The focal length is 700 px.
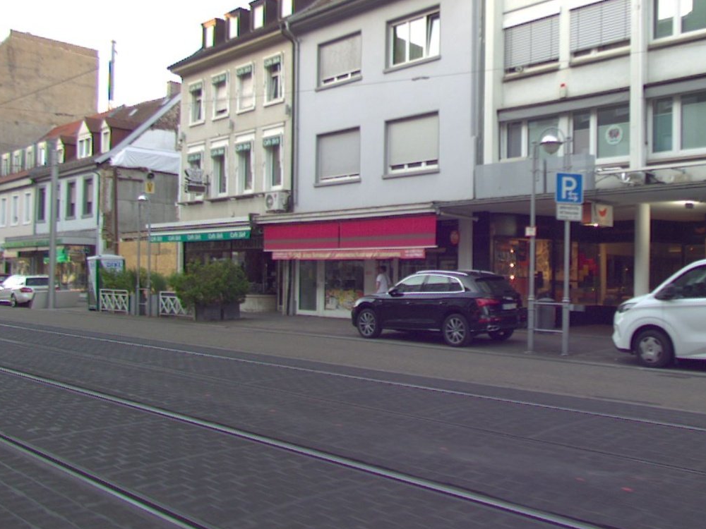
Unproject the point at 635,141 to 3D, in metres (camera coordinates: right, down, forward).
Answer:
(6.87, -2.92, 16.42)

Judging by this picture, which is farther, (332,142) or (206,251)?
(206,251)

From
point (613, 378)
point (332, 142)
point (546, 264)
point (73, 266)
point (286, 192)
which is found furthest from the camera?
point (73, 266)

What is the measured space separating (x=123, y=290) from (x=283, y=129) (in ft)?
31.3

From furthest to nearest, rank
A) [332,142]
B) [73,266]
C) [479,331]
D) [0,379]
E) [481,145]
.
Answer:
[73,266]
[332,142]
[481,145]
[479,331]
[0,379]

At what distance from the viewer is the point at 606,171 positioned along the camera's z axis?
17.4 meters

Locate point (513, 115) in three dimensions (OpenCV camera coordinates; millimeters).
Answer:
(4544, -4104, 19445)

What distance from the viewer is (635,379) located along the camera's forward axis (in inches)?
412

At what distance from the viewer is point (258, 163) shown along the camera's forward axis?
28.5 m

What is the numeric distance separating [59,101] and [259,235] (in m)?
41.0

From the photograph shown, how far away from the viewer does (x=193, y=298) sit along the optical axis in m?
23.6

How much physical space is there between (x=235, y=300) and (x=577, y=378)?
15.4 m

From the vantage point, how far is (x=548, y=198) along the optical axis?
1624 centimetres

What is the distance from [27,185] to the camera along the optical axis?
46879mm

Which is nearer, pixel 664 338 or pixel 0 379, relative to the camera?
pixel 0 379

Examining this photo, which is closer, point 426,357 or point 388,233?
point 426,357

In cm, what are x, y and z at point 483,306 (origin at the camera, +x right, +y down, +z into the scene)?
(283, 89, 1504)

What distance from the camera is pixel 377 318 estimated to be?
1732cm

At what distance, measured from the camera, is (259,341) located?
57.4 ft

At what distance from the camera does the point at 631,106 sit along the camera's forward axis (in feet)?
60.1

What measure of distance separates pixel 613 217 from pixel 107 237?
30.0m

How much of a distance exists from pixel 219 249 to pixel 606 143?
58.7 feet

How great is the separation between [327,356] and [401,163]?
10361 millimetres
